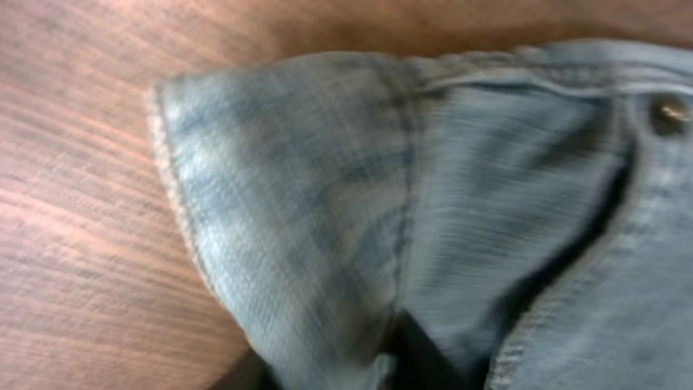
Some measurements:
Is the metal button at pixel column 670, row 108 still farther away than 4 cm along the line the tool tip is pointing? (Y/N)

N

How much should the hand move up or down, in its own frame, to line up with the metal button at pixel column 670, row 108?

5.3 cm up

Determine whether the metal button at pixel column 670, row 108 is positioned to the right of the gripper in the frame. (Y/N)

Y

